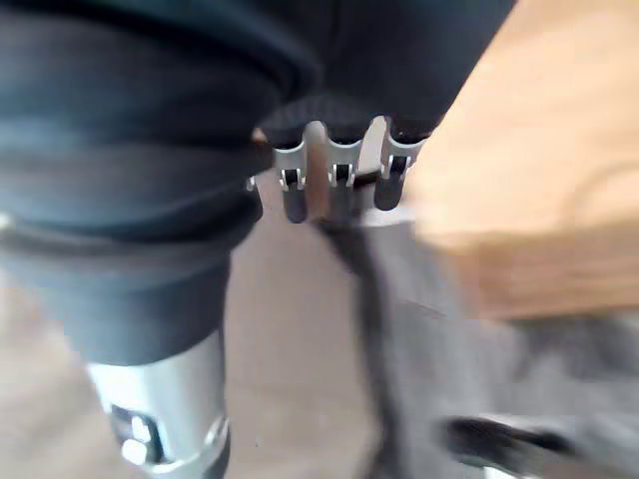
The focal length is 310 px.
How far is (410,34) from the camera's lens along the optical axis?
0.207ft

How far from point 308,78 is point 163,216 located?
1.58 inches

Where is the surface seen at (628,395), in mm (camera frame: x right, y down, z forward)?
(432, 188, 412)

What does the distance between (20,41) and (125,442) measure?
111 millimetres

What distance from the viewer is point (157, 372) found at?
0.084 m

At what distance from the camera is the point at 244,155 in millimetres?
64

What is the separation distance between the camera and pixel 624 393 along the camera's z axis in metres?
0.415

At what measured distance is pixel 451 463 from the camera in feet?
1.614

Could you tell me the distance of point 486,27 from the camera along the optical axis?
0.214 ft

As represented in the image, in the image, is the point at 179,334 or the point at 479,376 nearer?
the point at 179,334

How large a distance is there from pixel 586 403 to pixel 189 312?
0.580 m

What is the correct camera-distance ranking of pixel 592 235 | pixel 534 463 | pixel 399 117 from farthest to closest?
pixel 534 463
pixel 592 235
pixel 399 117

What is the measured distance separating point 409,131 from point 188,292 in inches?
3.49

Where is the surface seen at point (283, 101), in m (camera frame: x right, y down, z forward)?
(-0.005, -0.033, 0.067)

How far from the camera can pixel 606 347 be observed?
1.430ft

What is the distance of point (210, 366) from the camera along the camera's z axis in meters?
0.096

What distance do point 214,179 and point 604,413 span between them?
0.600 metres

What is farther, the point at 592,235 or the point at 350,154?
the point at 592,235

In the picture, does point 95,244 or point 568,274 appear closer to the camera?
point 95,244

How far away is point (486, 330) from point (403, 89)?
21.62 inches

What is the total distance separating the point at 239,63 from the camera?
5.3 cm

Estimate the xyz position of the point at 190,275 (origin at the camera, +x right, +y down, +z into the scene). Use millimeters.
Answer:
(-26, 5, 71)

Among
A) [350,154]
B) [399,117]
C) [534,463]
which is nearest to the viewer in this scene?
[399,117]
